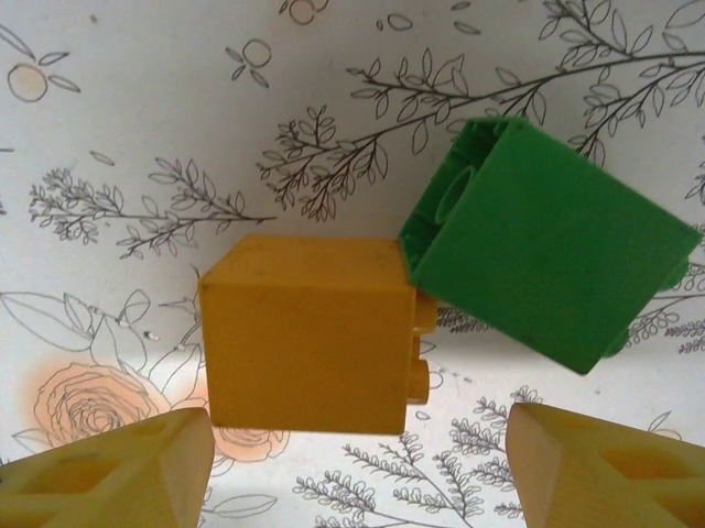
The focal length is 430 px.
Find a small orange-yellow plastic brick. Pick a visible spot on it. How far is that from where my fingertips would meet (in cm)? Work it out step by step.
Where the fingertips would meet: at (361, 427), depth ~ 9.3 cm
Small orange-yellow plastic brick: at (308, 347), depth ~ 7.6 cm
Ahead = object depth - fingertip depth = 7.6 - 9.3 = -1.7 cm
Right of the fingertips ~ -0.9 cm
Down from the fingertips ~ -2.1 cm
Distance = sqrt(ahead**2 + right**2 + down**2) = sqrt((-1.7)**2 + (-0.9)**2 + (-2.1)**2) = 2.8 cm
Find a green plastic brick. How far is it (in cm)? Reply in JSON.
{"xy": [551, 259], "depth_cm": 7.1}
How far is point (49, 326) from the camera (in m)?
0.11
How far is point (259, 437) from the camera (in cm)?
12.2
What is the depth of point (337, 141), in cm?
9.7
